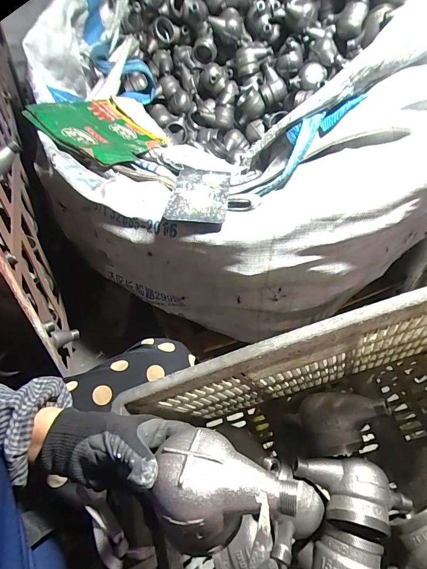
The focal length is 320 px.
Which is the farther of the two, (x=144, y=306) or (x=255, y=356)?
(x=144, y=306)

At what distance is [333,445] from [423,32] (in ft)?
2.479

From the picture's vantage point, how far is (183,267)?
2.222 feet

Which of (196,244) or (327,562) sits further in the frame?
(196,244)

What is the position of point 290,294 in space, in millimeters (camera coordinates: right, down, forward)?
(172, 22, 716)

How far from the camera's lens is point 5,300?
480mm

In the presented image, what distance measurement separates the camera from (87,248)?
789 mm

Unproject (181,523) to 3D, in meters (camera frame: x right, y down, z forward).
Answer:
(-0.025, 0.188, 0.252)

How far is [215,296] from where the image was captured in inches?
28.56

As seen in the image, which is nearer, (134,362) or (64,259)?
(134,362)

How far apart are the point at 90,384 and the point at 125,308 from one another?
0.464m

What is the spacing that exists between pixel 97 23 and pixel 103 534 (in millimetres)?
1342

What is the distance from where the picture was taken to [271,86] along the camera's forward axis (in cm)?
108.7

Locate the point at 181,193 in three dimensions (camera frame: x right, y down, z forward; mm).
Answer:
(-67, -190, 672)

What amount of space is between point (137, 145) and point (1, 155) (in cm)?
36.3

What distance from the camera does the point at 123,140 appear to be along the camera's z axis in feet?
2.838

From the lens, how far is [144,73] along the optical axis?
42.00 inches

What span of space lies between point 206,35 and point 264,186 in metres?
0.780

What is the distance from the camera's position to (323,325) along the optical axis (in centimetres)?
34.8

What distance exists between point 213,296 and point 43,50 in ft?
2.846

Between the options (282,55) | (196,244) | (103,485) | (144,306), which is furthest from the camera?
(282,55)

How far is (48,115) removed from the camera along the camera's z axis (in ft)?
2.671

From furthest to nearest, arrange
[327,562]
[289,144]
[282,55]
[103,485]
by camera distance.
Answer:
[282,55] > [289,144] > [327,562] > [103,485]
